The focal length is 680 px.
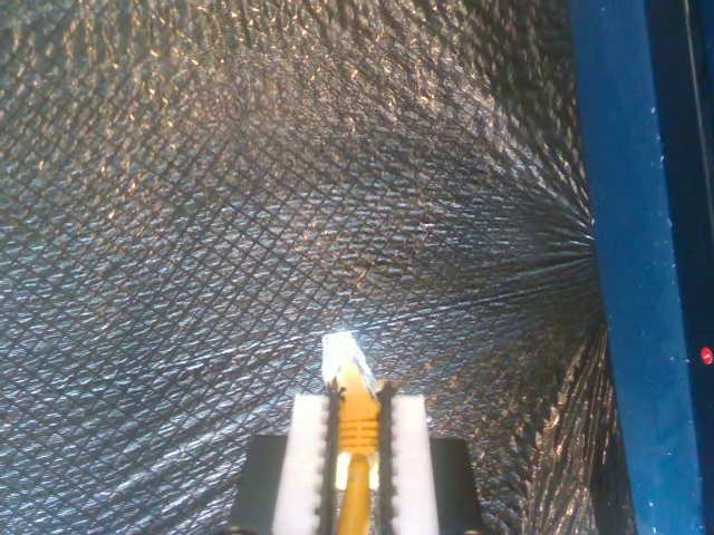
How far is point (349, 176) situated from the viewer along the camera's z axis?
396mm

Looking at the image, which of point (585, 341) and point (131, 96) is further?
point (585, 341)

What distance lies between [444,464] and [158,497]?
0.222 meters

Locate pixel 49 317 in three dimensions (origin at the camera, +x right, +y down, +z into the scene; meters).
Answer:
(-0.170, 0.028, 0.369)

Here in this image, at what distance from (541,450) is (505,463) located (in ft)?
0.076

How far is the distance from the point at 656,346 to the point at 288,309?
255 mm

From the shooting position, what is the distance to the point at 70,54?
37.0cm

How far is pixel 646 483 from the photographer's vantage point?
0.459 m

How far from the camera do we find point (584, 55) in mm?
469

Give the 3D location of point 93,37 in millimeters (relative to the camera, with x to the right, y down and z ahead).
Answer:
(-148, -123, 371)

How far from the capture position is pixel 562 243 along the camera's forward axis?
0.418m

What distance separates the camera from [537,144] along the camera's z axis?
0.415 m

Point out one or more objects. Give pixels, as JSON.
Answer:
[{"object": "cable", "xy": [354, 417]}]

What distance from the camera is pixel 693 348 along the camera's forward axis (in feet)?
1.507

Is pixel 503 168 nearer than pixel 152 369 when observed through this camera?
No

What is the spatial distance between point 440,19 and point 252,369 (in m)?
0.231

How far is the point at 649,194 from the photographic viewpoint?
18.56 inches
